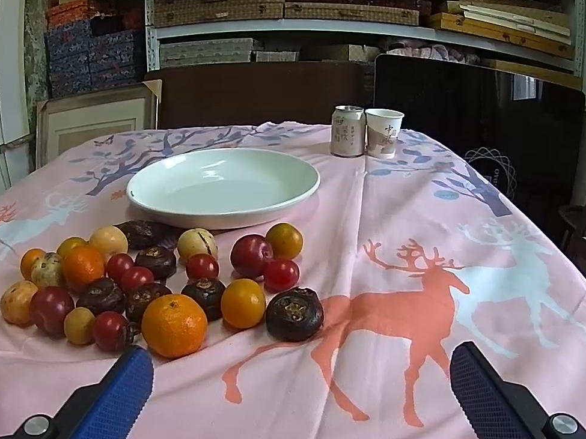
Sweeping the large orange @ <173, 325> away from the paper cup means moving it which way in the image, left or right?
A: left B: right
A: left
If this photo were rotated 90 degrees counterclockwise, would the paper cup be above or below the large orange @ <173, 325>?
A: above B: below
A: above
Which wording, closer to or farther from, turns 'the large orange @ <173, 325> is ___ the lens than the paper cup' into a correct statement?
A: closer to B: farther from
A: closer to
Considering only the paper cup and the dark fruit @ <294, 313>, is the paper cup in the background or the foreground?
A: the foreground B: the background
B: the background
